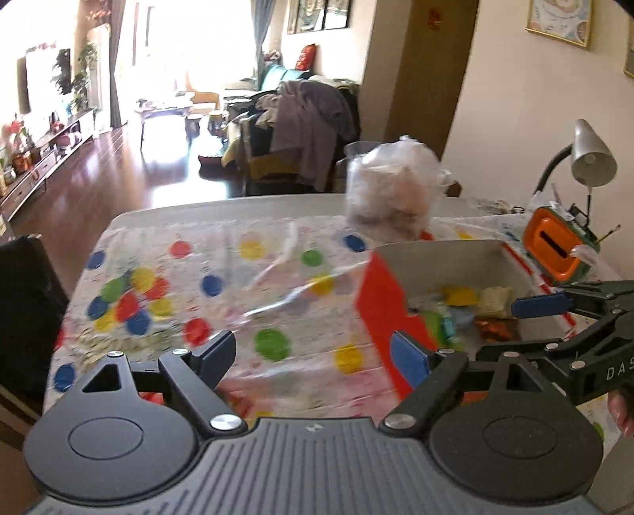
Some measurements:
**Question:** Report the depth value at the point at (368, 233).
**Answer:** 0.60 metres.

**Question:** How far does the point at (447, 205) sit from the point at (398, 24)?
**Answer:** 1.81 metres.

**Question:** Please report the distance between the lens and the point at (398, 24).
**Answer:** 1.60 metres.

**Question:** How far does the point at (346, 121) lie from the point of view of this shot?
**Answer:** 1.86 metres.

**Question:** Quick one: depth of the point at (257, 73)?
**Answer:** 3.72 metres.

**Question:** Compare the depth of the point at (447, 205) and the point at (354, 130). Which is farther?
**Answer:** The point at (354, 130).

